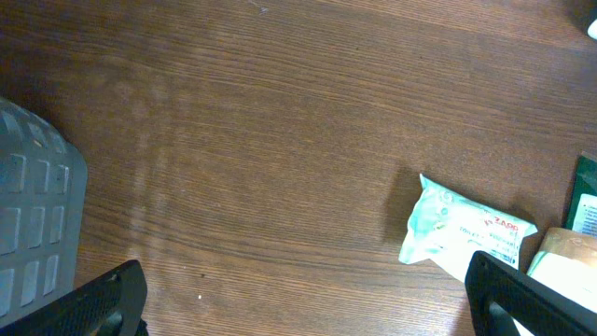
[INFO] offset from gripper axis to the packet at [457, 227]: Right 13.9 cm / down 8.9 cm
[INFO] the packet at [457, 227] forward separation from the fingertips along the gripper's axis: 14.3 cm
